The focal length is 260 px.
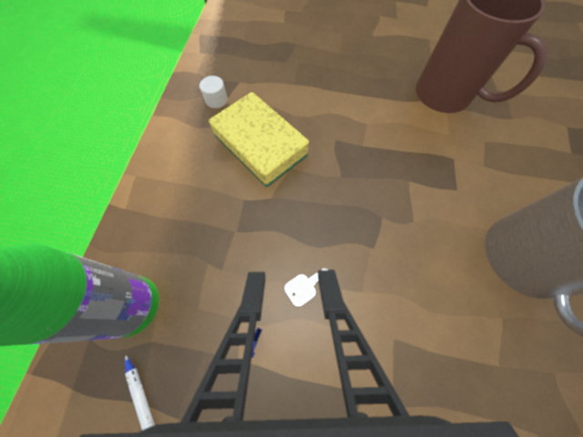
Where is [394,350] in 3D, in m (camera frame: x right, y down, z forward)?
(0.093, 0.118, 0.236)

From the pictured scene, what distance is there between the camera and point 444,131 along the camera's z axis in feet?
1.074

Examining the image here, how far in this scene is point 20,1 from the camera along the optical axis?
1673 millimetres

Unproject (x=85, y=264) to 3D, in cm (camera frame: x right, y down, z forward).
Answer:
(-13.5, 3.0, 17.2)

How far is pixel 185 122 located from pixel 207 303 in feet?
0.743

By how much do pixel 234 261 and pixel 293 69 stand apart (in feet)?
0.917

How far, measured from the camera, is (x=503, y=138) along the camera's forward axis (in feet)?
1.058

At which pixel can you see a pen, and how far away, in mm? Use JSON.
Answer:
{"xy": [138, 395], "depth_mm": 217}

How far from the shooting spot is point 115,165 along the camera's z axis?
1205 mm

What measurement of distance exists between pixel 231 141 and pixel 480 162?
0.289 metres

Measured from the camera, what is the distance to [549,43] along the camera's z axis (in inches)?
15.23

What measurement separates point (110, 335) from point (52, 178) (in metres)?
1.371

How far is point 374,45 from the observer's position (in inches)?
15.23

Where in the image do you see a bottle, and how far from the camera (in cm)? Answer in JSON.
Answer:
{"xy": [68, 298], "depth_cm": 15.1}

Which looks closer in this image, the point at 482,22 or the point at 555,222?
the point at 555,222

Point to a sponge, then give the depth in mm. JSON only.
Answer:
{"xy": [260, 138], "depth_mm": 290}

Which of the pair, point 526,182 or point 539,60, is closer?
point 539,60

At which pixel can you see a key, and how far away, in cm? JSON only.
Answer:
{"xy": [301, 289], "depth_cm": 25.3}

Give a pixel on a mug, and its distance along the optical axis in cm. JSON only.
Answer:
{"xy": [543, 249], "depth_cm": 20.8}

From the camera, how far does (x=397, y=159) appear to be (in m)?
0.312

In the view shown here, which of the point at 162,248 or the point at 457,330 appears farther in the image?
the point at 162,248

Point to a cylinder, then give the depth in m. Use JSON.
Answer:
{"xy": [213, 91], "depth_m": 0.321}

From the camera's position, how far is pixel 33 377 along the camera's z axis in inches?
9.04
